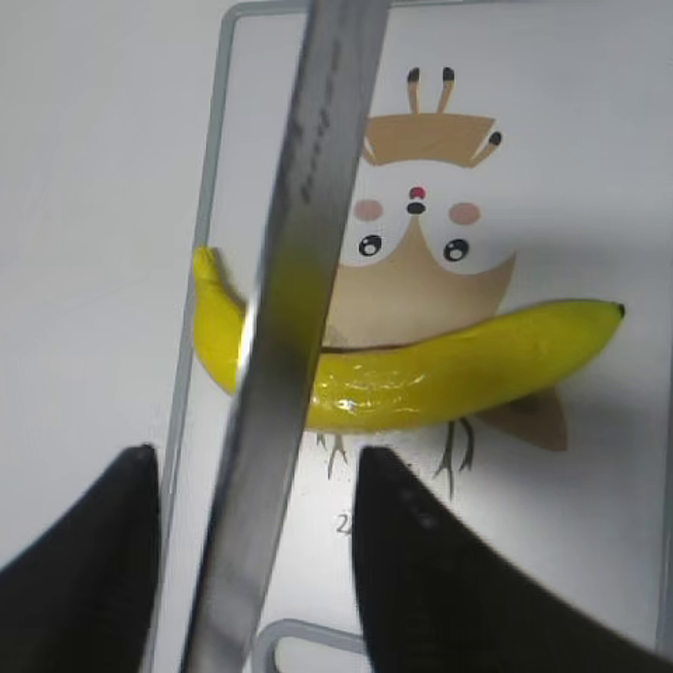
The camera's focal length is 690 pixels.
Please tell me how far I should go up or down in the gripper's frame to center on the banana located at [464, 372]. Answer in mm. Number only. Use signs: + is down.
+42
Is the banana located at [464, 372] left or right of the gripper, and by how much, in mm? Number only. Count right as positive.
+83
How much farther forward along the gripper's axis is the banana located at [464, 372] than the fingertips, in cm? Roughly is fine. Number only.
14
